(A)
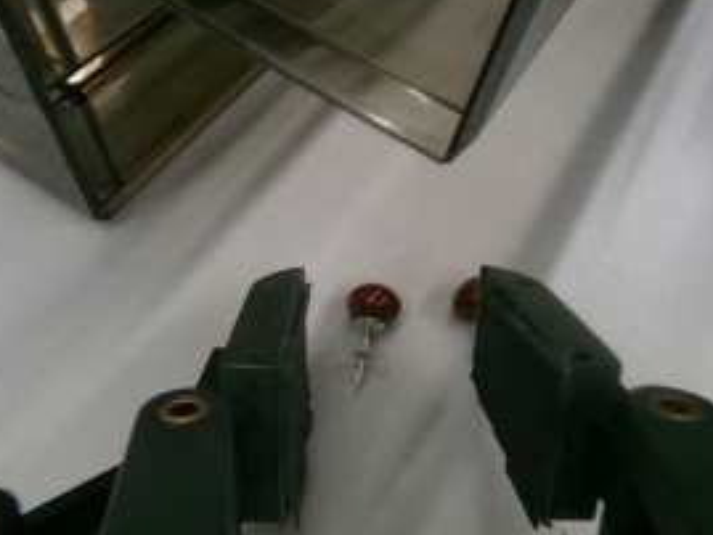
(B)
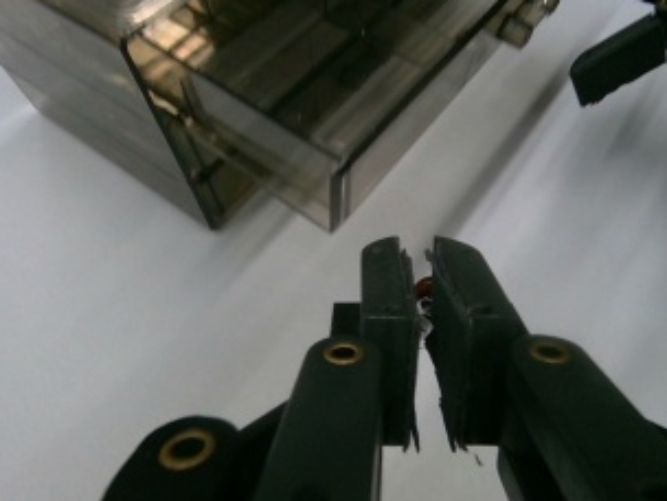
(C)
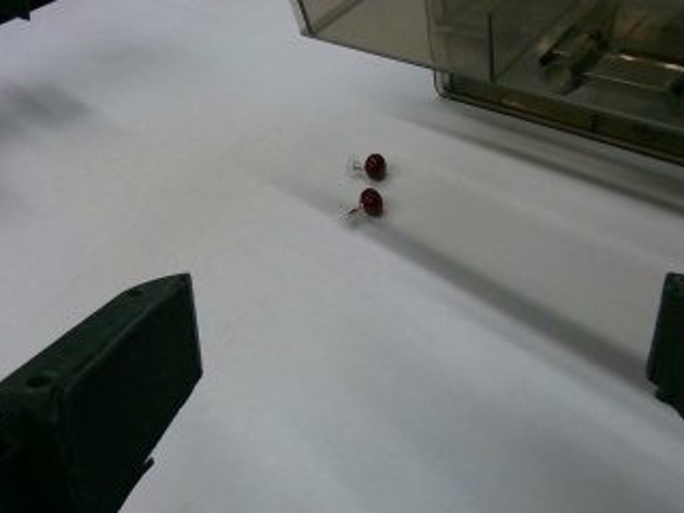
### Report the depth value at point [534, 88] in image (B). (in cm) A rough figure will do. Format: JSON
{"estimate_cm": 27}

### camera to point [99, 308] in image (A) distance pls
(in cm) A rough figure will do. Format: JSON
{"estimate_cm": 12}

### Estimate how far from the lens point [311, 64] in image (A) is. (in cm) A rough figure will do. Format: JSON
{"estimate_cm": 6}

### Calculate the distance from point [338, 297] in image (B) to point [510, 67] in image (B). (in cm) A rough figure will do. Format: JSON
{"estimate_cm": 18}

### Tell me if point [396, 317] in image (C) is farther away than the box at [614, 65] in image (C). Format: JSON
{"estimate": true}

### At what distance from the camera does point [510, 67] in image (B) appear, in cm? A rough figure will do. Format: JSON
{"estimate_cm": 28}

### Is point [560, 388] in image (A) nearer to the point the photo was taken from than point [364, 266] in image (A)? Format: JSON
{"estimate": true}

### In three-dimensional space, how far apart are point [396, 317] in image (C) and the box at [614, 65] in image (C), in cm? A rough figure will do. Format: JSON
{"estimate_cm": 10}

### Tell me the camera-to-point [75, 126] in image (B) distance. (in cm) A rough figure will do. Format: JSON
{"estimate_cm": 24}

